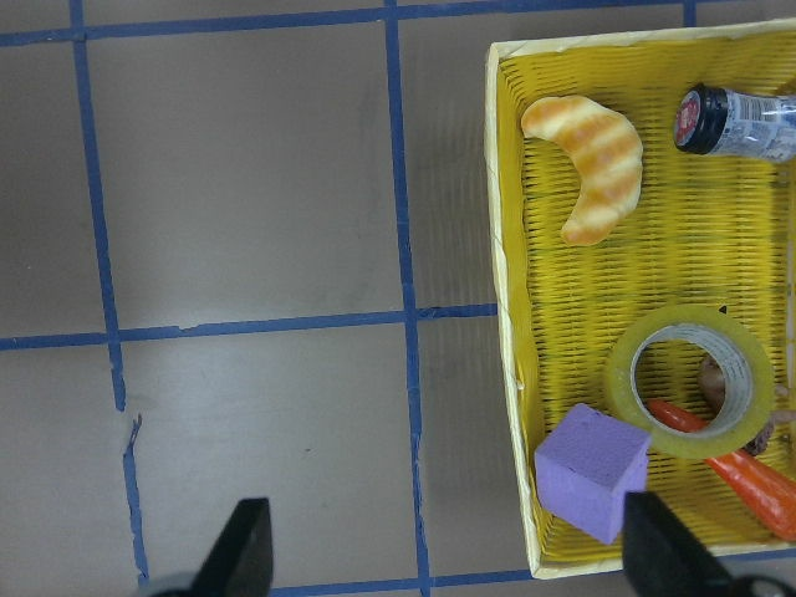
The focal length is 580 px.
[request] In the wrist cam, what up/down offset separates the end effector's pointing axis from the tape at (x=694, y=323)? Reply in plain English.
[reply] 13 mm up relative to the gripper axis.
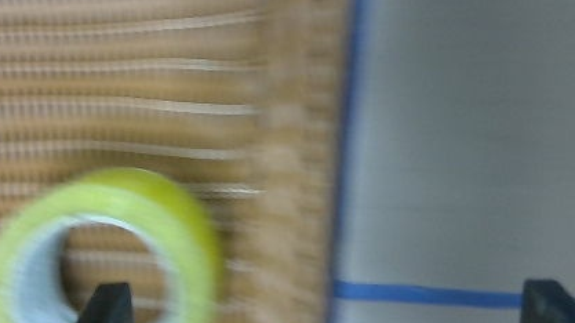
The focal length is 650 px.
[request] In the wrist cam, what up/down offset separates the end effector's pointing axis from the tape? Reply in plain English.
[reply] 82 mm down relative to the gripper axis.
